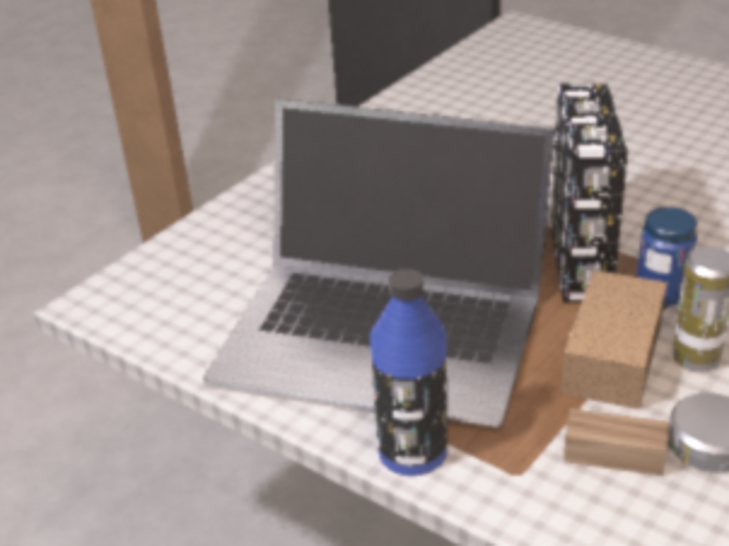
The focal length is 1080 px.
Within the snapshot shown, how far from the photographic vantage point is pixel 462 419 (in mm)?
1083

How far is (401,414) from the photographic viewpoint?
3.260ft

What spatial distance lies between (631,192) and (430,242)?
0.34 m

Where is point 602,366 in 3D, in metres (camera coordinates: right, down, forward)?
(0.241, 0.094, 1.077)

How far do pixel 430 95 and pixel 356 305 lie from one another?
21.95 inches

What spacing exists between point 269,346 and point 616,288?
15.16 inches

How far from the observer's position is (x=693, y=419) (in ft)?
3.37

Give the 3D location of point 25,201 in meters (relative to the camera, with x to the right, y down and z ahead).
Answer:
(-0.822, -0.173, 2.748)

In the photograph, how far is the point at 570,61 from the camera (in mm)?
1769

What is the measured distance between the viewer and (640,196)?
1.42m

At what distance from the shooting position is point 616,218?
3.846ft

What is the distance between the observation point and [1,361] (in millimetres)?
2252

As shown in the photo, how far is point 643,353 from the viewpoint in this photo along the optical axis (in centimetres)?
107.3

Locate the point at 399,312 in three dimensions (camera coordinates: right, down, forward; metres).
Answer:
(0.031, 0.035, 0.950)

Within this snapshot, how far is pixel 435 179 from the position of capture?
1231 millimetres
